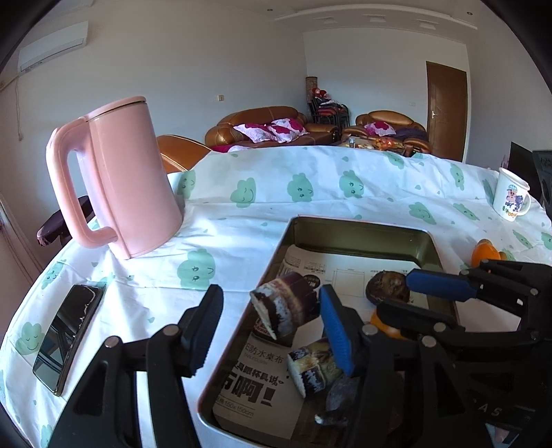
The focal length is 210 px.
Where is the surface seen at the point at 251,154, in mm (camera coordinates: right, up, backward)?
(-35, 155, -380)

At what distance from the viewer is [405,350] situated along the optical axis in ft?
0.200

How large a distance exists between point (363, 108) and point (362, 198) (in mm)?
4299

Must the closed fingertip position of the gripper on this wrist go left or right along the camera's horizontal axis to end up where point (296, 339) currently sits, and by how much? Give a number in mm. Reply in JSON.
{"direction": "right", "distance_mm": 21}

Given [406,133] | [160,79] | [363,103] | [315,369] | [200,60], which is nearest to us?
[315,369]

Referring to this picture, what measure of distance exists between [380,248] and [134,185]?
0.307m

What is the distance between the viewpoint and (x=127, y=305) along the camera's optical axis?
0.179 meters

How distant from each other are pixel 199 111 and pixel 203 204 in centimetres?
251.0

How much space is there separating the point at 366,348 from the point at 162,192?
0.302 m

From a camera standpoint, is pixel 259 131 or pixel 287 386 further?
pixel 259 131

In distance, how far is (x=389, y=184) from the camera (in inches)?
13.47

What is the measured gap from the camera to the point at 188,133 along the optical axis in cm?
219.8

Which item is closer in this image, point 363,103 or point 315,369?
point 315,369

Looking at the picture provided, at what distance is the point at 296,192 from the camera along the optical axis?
1.149ft

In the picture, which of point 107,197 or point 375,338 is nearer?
point 375,338

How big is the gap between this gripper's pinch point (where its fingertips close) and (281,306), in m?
0.024

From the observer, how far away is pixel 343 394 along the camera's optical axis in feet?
0.263

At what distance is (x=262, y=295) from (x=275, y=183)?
0.271 m

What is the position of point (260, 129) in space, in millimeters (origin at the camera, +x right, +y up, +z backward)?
(-108, 1245, -2254)

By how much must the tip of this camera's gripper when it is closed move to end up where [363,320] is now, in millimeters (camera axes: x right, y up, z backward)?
(79, -36, -24)

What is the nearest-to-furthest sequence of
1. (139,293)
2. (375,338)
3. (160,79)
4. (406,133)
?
(375,338) < (139,293) < (160,79) < (406,133)

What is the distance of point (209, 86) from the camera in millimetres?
2147

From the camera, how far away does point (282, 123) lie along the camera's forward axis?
2.696 meters

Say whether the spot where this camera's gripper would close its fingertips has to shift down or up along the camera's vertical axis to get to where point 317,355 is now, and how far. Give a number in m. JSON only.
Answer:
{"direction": "down", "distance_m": 0.036}

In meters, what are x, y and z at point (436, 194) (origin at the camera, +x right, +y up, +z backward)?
(0.339, 0.085, -0.324)

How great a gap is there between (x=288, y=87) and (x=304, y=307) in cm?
424.8

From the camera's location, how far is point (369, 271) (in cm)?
19.8
